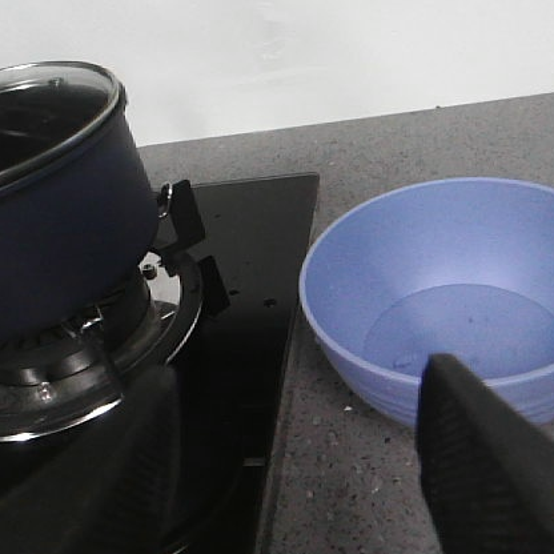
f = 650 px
Which way is the lighter blue bowl at pixel (506, 276) from the fingertips, left or right, and how far? A rough figure will do.
right by 5 inches
left or right to line up w/ the pot at pixel (12, 200)?
left
Along the approach axis only, how far from the fingertips to the lighter blue bowl at pixel (506, 276)? A rough figure will do.
9 inches
How much does the wrist need to advance for the fingertips to be even with the pot at pixel (12, 200)? A rough figure will do.
7 inches
